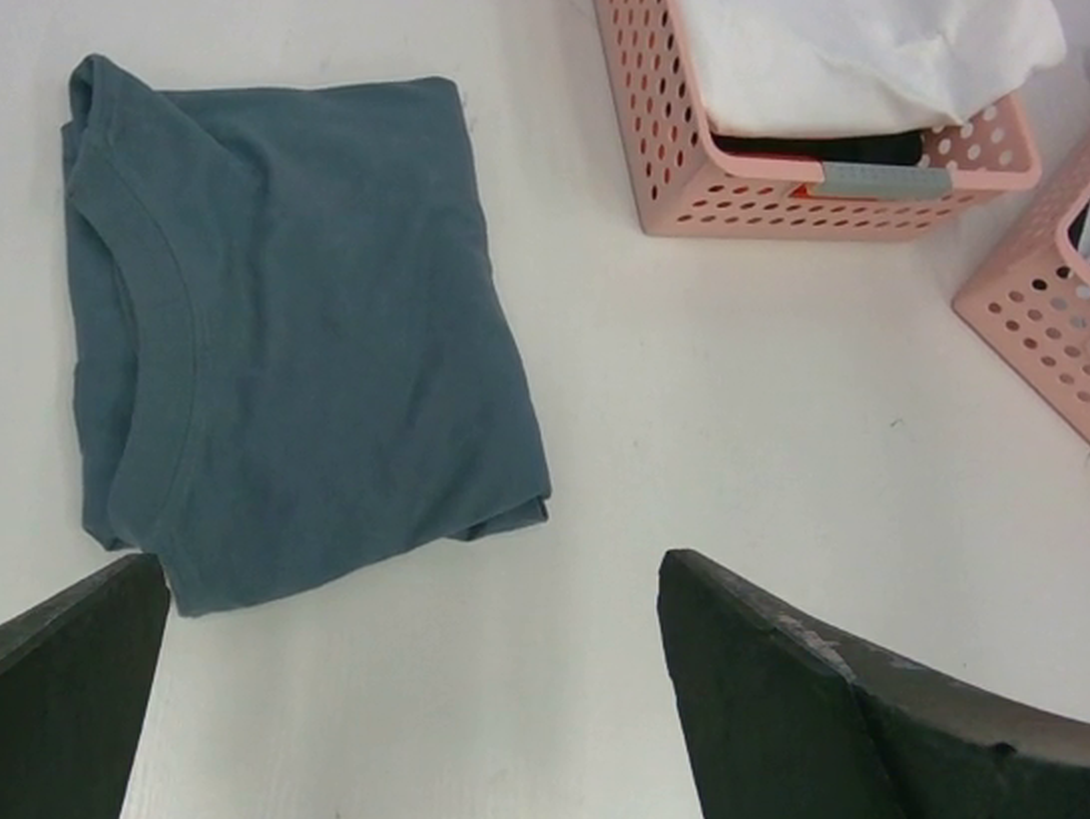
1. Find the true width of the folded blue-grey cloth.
The span of the folded blue-grey cloth from edge to edge is 19.9cm.
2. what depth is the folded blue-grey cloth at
The folded blue-grey cloth appears at a camera distance of 39.3cm.
